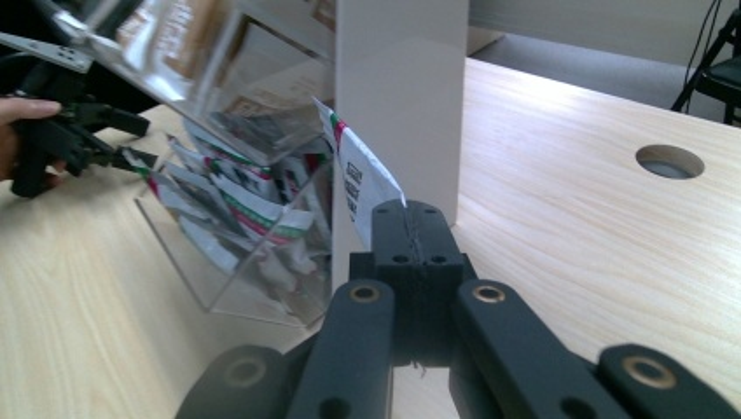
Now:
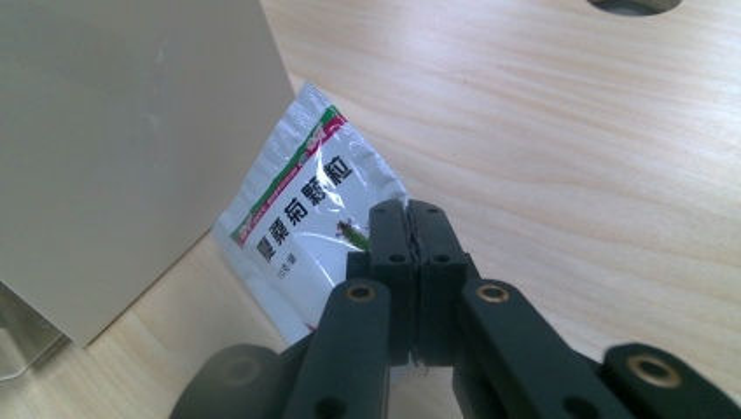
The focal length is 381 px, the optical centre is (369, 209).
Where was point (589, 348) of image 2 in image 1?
hidden
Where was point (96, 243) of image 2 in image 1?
hidden
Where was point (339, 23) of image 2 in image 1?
[469, 151]
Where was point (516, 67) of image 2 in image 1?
[587, 199]
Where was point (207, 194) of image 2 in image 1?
hidden
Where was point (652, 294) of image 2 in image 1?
[664, 343]
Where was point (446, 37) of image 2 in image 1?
[541, 172]
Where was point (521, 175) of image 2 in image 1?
[588, 266]
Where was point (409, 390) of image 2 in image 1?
hidden
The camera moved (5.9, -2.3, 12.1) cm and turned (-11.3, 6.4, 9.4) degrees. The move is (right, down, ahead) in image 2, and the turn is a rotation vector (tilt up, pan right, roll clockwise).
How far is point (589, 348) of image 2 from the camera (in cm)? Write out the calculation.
Match in image 1: hidden, so can't triangulate
Depth by eye ≈ 11.8 cm
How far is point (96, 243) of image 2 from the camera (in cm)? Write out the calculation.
Match in image 1: hidden, so can't triangulate
Depth by eye ≈ 12.6 cm
